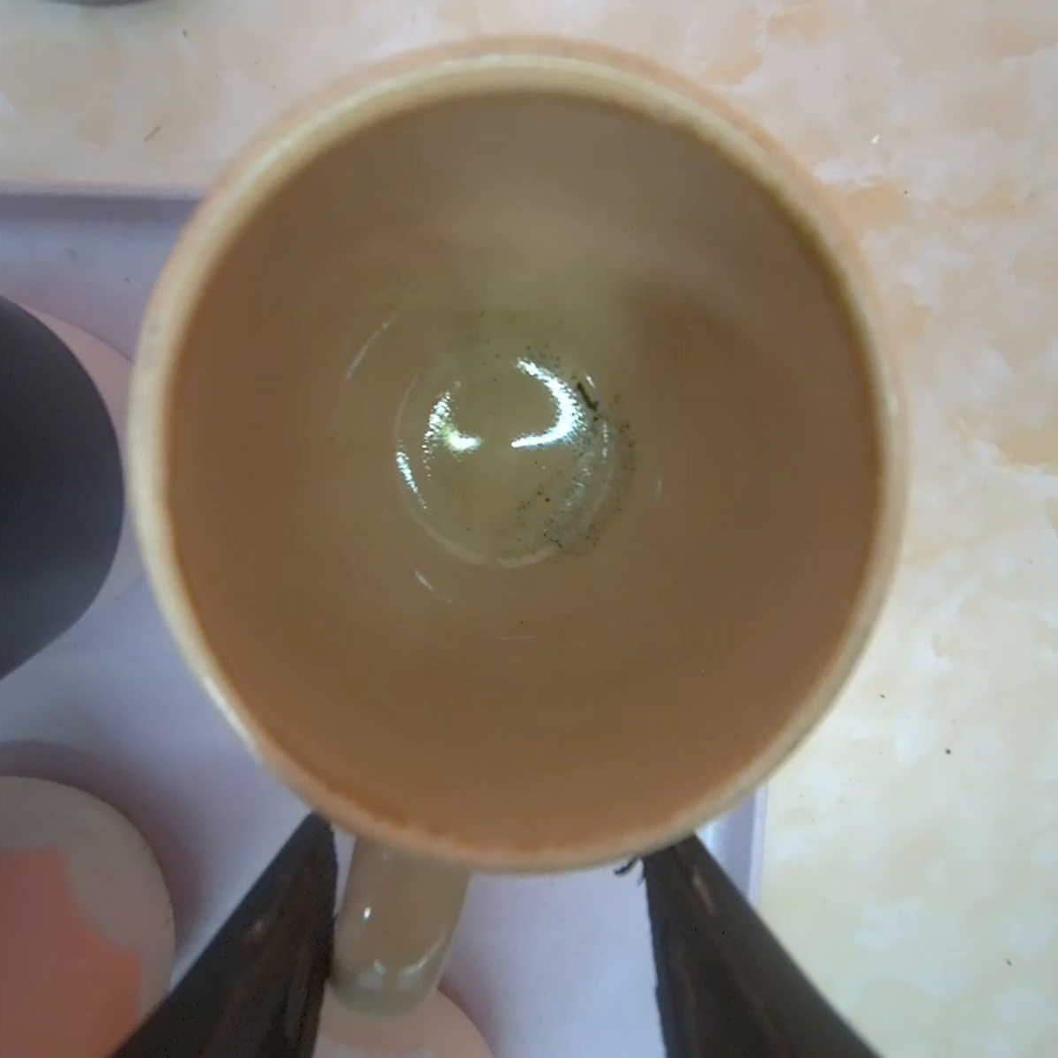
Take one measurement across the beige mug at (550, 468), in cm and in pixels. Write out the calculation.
Real size ≈ 8.1 cm
Edge pixels: (176, 637), (877, 322)
Size in pixels = √((877 - 176)² + (637 - 322)²) = 769 px
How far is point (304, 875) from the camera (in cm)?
7.8
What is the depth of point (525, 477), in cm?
14.0
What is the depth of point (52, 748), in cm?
15.9
